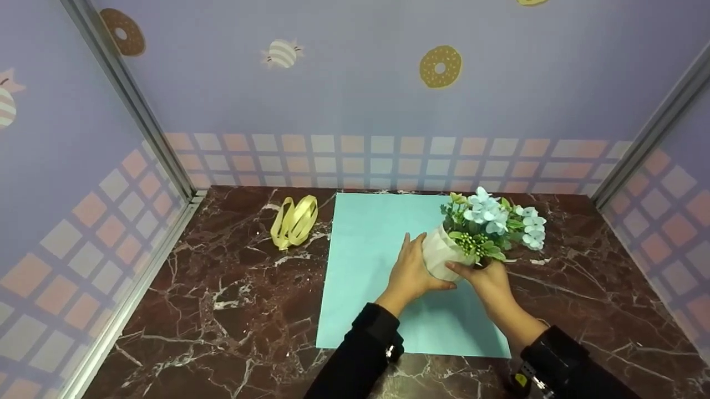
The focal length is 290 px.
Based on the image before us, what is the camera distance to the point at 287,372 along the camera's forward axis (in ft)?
1.719

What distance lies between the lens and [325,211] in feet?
2.645

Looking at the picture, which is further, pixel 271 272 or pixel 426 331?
pixel 271 272

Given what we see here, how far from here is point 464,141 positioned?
74.2 centimetres

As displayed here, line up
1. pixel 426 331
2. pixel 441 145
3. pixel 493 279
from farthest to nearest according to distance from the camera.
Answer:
pixel 441 145
pixel 426 331
pixel 493 279

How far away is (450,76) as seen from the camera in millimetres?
632

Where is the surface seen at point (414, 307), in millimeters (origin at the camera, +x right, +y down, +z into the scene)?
(118, 214, 608)

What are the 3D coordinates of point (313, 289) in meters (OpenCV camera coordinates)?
(-0.097, 0.186, 0.638)

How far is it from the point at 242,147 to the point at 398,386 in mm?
670

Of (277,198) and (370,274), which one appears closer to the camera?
(370,274)

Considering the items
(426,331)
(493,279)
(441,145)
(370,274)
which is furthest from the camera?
(441,145)

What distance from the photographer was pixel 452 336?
1.848 feet

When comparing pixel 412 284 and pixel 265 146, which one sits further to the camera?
pixel 265 146

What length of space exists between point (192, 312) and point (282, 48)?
22.93 inches

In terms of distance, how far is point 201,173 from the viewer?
867 mm

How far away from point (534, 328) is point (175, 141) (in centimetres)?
90.3

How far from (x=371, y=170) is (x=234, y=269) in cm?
43.4

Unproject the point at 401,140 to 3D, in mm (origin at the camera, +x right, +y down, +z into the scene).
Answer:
(111, -167, 748)

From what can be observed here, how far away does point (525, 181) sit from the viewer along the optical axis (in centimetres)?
82.0

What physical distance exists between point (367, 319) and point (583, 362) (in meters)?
0.296

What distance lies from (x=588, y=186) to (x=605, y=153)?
0.374 ft

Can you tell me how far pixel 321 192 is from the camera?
854 millimetres

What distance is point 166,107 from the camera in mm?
705
